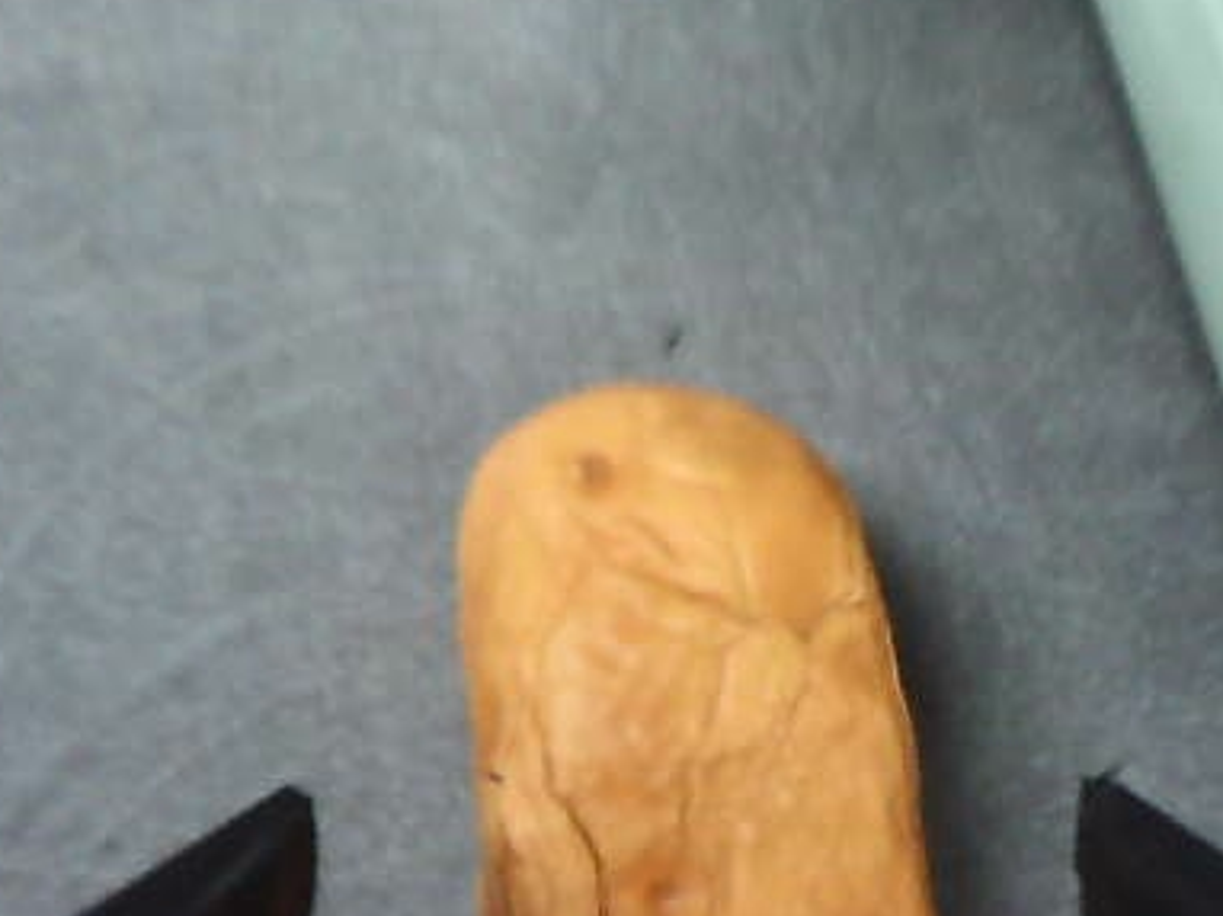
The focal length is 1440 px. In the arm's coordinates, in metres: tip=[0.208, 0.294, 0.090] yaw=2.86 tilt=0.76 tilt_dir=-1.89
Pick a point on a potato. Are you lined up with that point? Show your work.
Potato: at (696, 808)
Going straight down, the gripper lands at: (695, 864)
Offset right in the picture: about 0.001 m
Offset up in the picture: about 0.005 m
Picture right, in the arm's axes = (cos(yaw), sin(yaw)) = (cos(2.86), sin(2.86)) = (-0.961, 0.278)
Picture up, in the arm's axes = (-sin(yaw), cos(yaw)) = (-0.278, -0.961)
Move = offset right * picture right + offset up * picture up = 0.001 * (-0.961, 0.278) + 0.005 * (-0.278, -0.961) = (-0.002, -0.005) m
New position = tip + move = (0.208, 0.294) + (-0.002, -0.005) = (0.206, 0.289) m
Distance to move = sqrt((-0.002)^2 + (-0.005)^2) = 0.005 m
Lined up (within 0.02 m)? 0.005 < 0.02, so yes
